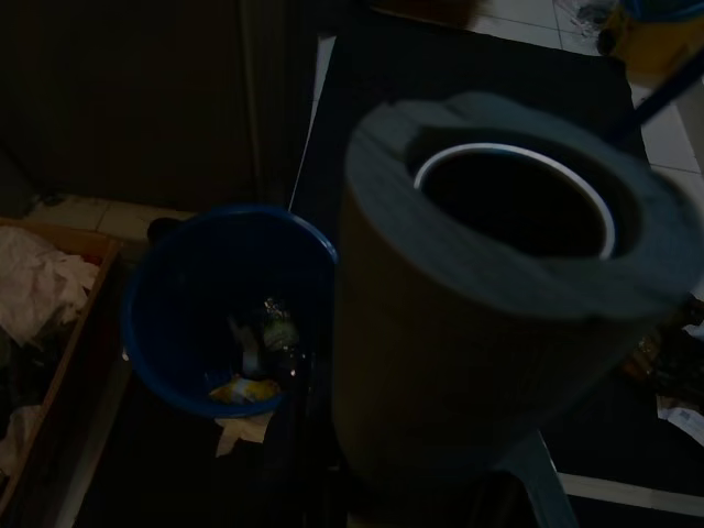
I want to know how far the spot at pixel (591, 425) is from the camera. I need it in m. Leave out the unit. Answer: 0.780
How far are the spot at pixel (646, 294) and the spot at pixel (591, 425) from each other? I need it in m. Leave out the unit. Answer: 0.881
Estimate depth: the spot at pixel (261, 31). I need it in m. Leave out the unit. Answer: 0.531
